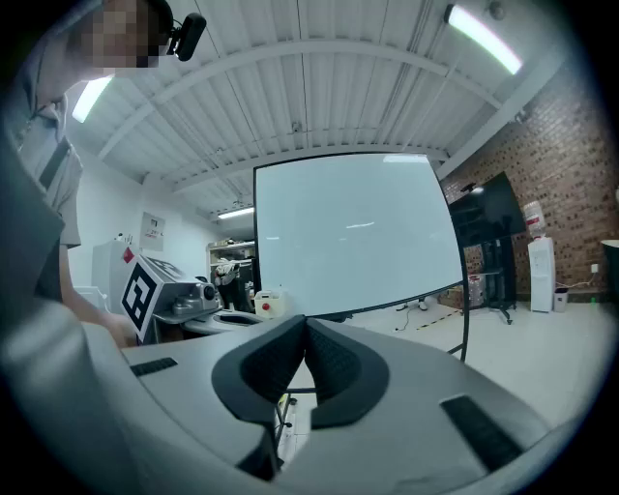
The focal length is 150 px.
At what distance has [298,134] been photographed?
1632 millimetres

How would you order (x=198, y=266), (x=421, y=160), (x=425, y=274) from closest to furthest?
1. (x=425, y=274)
2. (x=421, y=160)
3. (x=198, y=266)

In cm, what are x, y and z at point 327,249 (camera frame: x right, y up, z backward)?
(9.2, -1.7, -65.3)

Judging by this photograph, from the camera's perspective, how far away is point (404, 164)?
699 millimetres

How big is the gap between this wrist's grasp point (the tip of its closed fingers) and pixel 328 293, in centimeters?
55.6

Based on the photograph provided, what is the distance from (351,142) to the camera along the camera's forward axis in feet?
6.035

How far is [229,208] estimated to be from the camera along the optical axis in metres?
3.029

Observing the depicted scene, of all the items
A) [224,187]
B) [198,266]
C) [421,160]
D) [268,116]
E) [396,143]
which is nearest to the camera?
[421,160]

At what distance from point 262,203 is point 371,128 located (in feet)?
6.528

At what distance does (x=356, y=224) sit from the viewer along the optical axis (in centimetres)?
66.2

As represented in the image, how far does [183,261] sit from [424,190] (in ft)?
11.248

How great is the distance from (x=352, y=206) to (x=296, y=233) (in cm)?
30.1

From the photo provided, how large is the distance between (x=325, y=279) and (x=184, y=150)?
2.336m

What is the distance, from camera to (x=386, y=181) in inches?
27.05

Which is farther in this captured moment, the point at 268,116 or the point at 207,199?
the point at 207,199

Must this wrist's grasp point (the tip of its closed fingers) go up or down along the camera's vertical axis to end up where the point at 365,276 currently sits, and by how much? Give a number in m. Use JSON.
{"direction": "down", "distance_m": 0.088}

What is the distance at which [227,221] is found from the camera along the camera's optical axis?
3.271m

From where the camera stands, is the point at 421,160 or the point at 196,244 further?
the point at 196,244

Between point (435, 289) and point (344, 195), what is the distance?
68.3 centimetres

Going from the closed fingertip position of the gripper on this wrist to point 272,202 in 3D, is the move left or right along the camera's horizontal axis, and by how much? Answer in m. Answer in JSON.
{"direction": "left", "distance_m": 0.166}

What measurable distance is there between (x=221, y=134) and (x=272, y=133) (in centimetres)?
63.3

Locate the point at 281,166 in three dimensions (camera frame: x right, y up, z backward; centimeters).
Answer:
(-13.5, 42.7, -72.0)

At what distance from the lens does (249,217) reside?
3.243m

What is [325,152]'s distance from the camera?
1.882m

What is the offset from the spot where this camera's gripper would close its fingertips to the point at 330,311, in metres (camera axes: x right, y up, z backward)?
(0.111, -0.244, -0.513)

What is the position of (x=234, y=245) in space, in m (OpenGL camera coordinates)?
(-1.544, 0.021, -2.907)

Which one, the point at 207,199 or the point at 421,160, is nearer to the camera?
the point at 421,160
